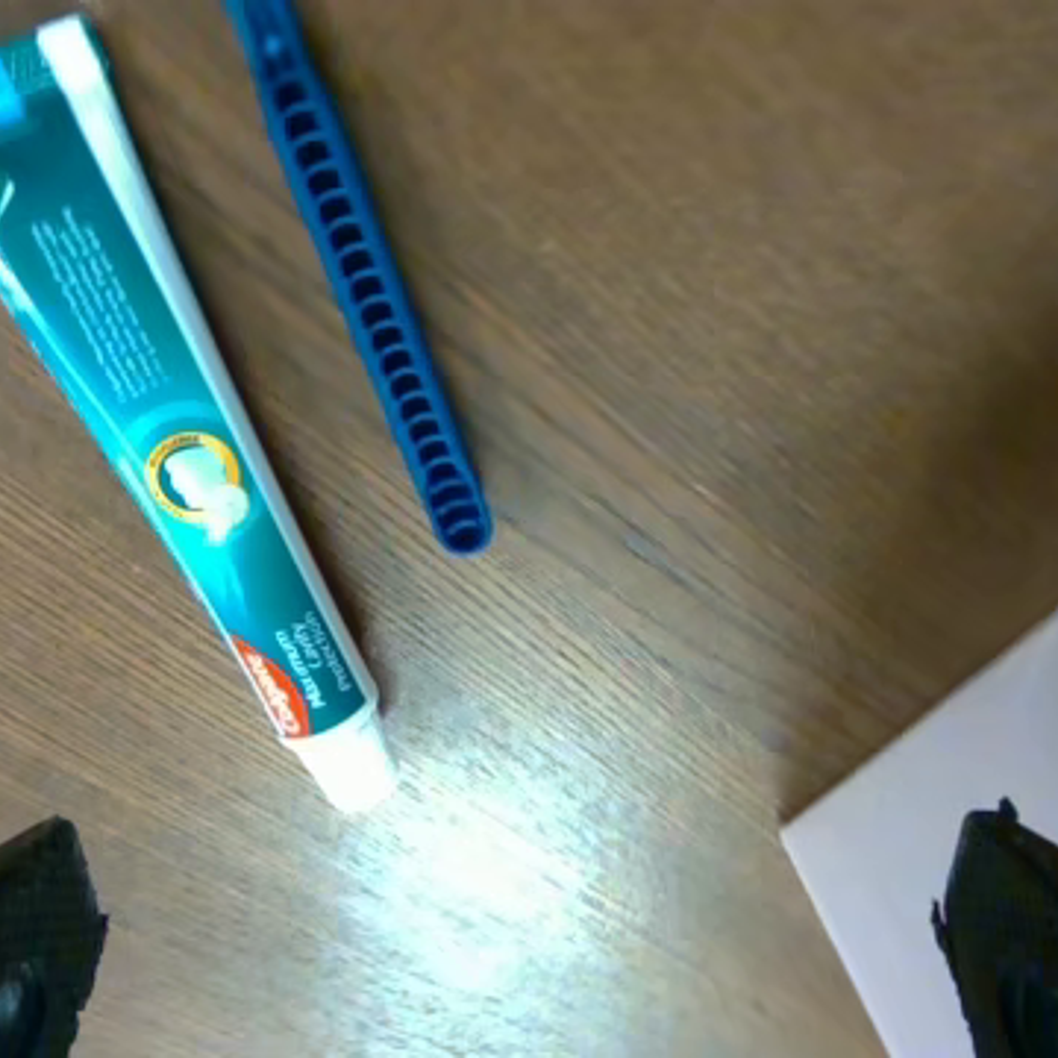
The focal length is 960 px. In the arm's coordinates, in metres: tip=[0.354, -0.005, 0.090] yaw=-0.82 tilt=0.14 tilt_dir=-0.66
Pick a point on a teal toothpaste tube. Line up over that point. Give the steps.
Teal toothpaste tube: at (1, 127)
Spot straight below the gripper: (458, 502)
Offset right in the picture ≈ -0.068 m
Offset up in the picture ≈ 0.065 m
Picture right, in the arm's axes = (cos(yaw), sin(yaw)) = (cos(-0.82), sin(-0.82)) = (0.682, -0.731)
Picture up, in the arm's axes = (-sin(yaw), cos(yaw)) = (0.731, 0.682)
Move = offset right × picture right + offset up × picture up = -0.068 × (0.682, -0.731) + 0.065 × (0.731, 0.682) = (0.001, 0.094) m
Goal = tip + move = (0.354, -0.005) + (0.001, 0.094) = (0.355, 0.089) m
Length of the move = √(0.001² + 0.094²) = 0.094 m
Lined up to begin with (within 0.02 m)? 0.094 ≥ 0.02, so no
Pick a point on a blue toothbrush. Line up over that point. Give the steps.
Blue toothbrush: at (301, 113)
Spot straight below the gripper: (458, 502)
Offset right in the picture ≈ -0.024 m
Offset up in the picture ≈ 0.067 m
Picture right, in the arm's axes = (cos(yaw), sin(yaw)) = (cos(-0.82), sin(-0.82)) = (0.682, -0.731)
Picture up, in the arm's axes = (-sin(yaw), cos(yaw)) = (0.731, 0.682)
Move = offset right × picture right + offset up × picture up = -0.024 × (0.682, -0.731) + 0.067 × (0.731, 0.682) = (0.033, 0.063) m
Goal = tip + move = (0.354, -0.005) + (0.033, 0.063) = (0.387, 0.058) m
Length of the move = √(0.033² + 0.063²) = 0.071 m
Lined up to begin with (within 0.02 m)? 0.071 ≥ 0.02, so no
